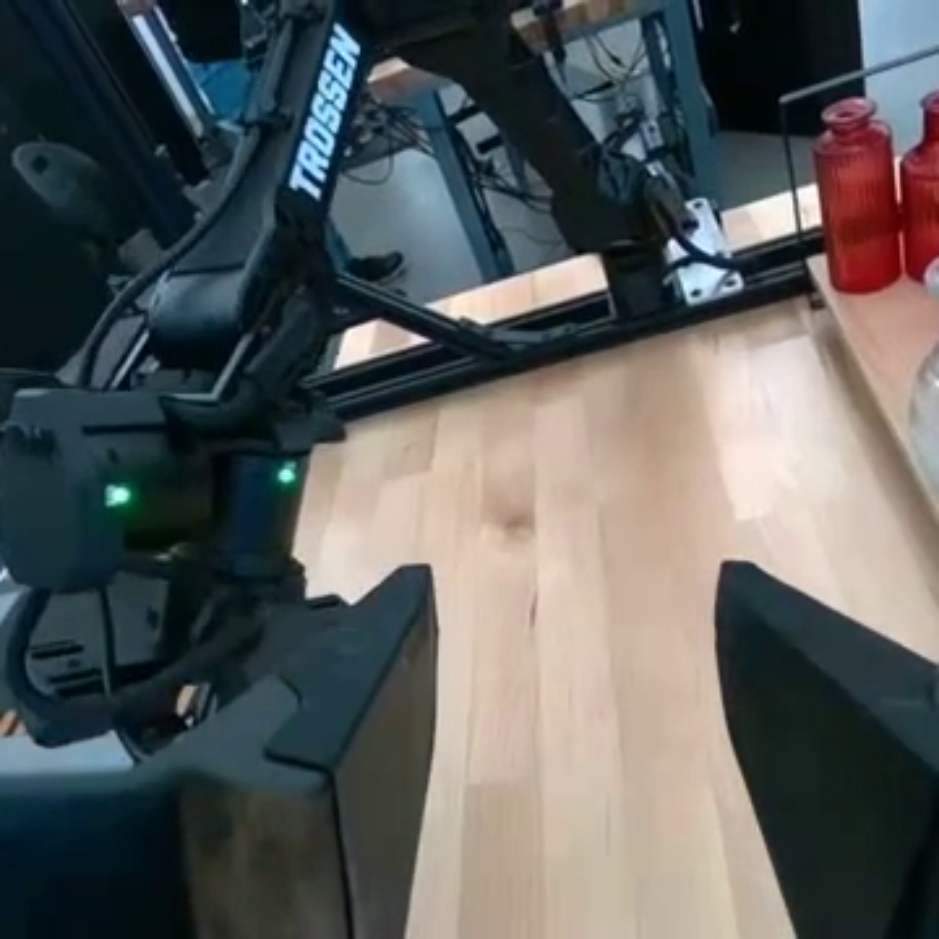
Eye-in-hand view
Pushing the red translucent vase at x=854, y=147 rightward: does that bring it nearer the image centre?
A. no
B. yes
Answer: A. no
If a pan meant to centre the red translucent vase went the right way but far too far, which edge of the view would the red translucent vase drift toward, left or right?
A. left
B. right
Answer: A. left
